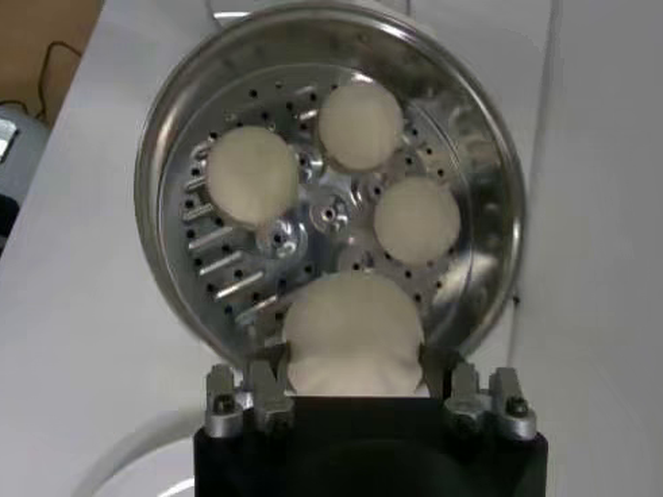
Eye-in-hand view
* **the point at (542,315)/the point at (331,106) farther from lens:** the point at (542,315)
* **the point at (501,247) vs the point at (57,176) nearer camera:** the point at (501,247)
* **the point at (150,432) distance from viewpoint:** 456 mm
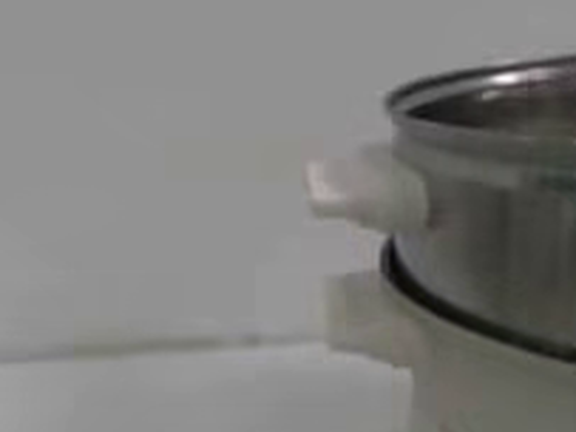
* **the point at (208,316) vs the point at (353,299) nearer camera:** the point at (353,299)
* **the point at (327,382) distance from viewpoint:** 663 mm
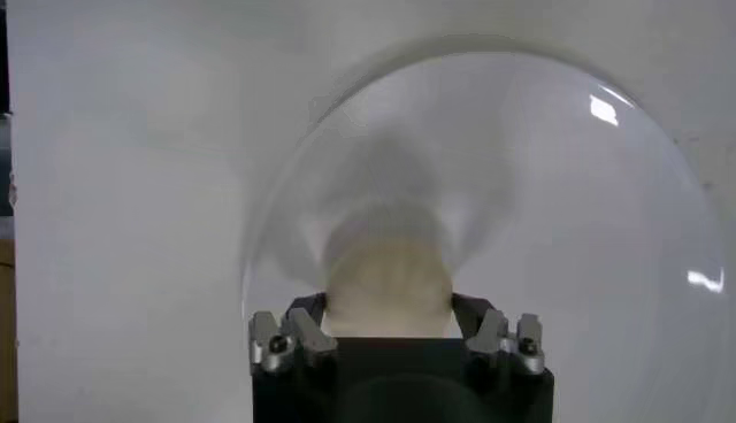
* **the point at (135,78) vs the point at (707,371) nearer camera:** the point at (135,78)
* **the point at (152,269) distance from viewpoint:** 235 mm
